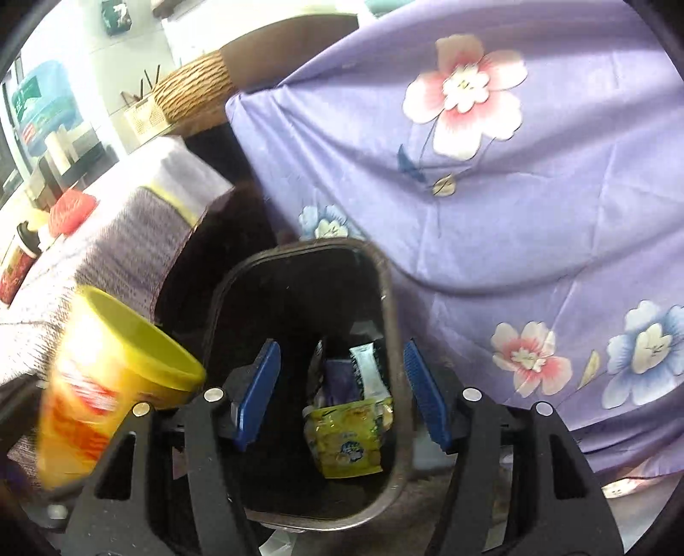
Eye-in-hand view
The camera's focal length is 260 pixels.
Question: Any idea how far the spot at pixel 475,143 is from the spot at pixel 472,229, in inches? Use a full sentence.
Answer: The direct distance between the spot at pixel 475,143 and the spot at pixel 472,229 works out to 4.4 in.

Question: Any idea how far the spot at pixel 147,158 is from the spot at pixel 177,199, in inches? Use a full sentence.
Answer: The direct distance between the spot at pixel 147,158 and the spot at pixel 177,199 works out to 6.7 in.

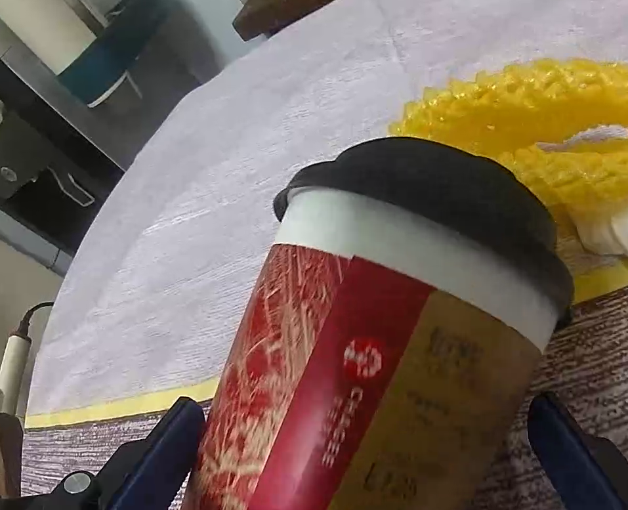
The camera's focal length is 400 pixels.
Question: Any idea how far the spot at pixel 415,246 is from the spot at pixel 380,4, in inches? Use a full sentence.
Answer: The direct distance between the spot at pixel 415,246 and the spot at pixel 380,4 works out to 11.8 in.

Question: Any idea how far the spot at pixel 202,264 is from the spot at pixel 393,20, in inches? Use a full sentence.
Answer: The direct distance between the spot at pixel 202,264 and the spot at pixel 393,20 works out to 8.8 in.

